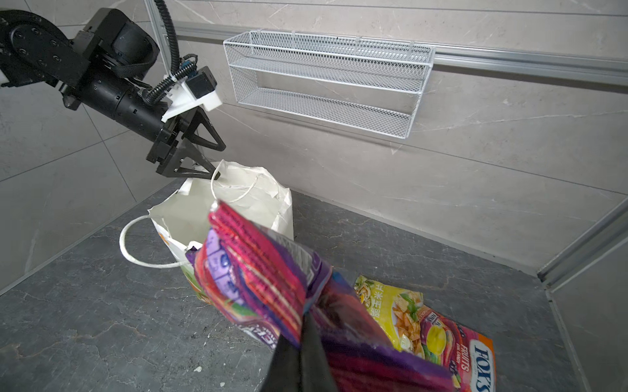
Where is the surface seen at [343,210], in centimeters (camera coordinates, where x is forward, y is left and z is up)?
(70.1, -13.6, -4.4)

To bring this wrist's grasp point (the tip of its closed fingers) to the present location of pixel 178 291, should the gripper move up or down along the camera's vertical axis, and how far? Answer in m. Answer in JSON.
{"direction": "down", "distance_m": 0.152}

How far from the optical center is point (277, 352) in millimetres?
69

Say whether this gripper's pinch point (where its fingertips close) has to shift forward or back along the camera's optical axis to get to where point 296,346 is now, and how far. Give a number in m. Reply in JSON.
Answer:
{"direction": "back", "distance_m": 0.023}

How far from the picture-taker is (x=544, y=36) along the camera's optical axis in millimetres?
367

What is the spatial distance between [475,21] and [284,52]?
377 millimetres

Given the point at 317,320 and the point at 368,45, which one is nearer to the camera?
the point at 317,320

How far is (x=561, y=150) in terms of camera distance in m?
0.431

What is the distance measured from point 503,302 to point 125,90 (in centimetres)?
81.4

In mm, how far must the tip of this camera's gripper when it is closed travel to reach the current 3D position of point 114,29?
399

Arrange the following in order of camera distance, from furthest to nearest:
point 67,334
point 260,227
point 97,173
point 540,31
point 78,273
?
point 97,173 > point 78,273 > point 67,334 > point 540,31 > point 260,227

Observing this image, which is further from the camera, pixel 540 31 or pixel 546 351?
pixel 546 351

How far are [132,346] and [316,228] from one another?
46.5 centimetres

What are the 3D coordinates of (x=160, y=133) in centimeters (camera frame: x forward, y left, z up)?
(31.2, 19.9, 8.4)

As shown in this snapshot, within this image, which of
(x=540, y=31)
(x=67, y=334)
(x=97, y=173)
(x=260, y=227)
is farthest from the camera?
(x=97, y=173)

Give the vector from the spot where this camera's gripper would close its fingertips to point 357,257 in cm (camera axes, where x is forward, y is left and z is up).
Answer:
(47.9, -15.1, -10.1)

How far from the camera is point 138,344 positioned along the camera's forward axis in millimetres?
418

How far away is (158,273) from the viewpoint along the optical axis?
1.732 feet

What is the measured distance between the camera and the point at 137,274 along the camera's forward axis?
52.5 centimetres

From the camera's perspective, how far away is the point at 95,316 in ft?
1.482

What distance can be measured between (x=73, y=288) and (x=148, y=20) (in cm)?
71.8

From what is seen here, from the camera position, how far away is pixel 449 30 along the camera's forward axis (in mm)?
414

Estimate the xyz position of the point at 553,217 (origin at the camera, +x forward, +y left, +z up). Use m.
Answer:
(0.494, -0.571, -0.044)

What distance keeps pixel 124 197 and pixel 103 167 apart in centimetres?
11.3

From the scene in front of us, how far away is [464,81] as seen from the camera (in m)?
0.442

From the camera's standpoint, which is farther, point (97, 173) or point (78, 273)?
point (97, 173)

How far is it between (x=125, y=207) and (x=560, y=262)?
1.244 metres
